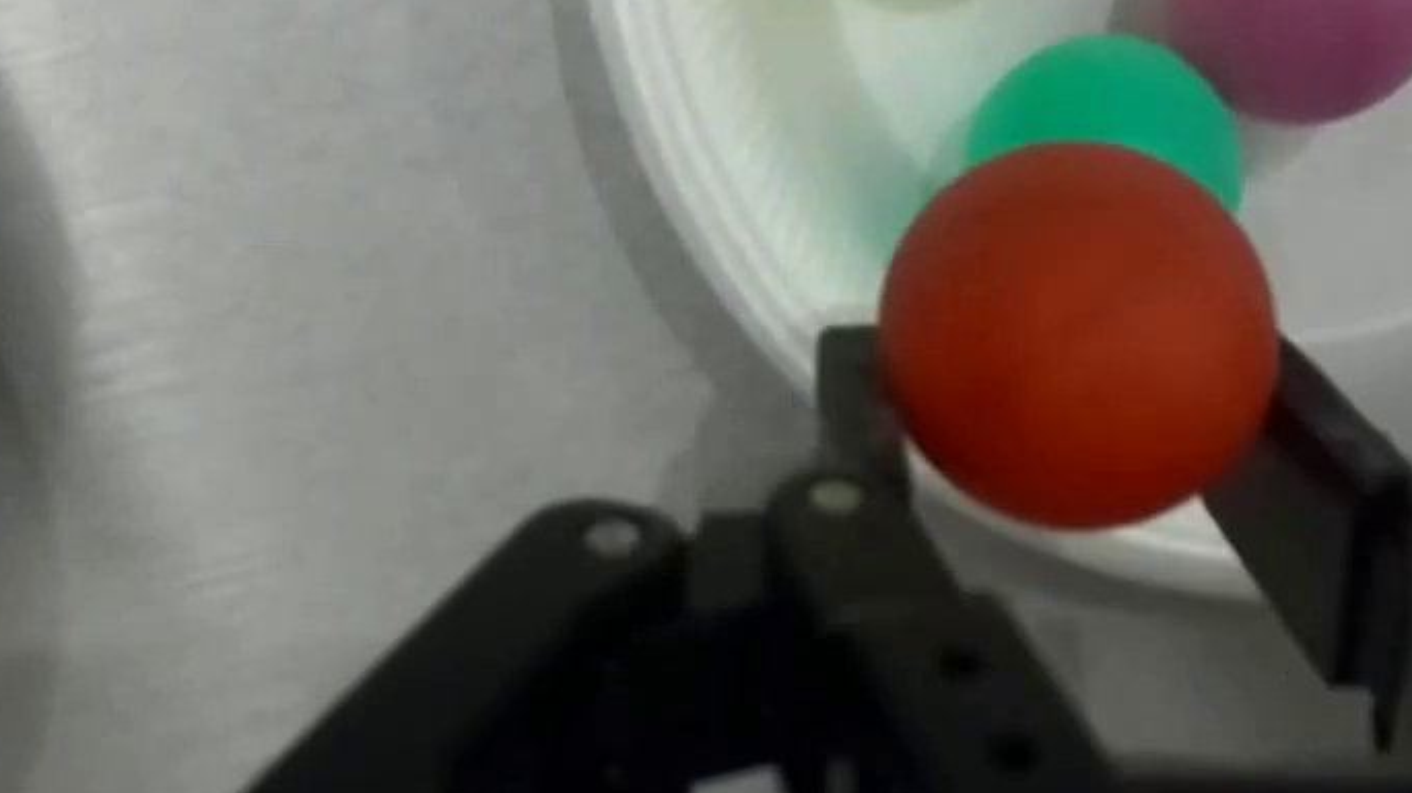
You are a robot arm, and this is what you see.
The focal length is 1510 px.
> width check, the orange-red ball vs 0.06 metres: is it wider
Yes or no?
No
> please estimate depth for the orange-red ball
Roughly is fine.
It's 0.14 metres away.
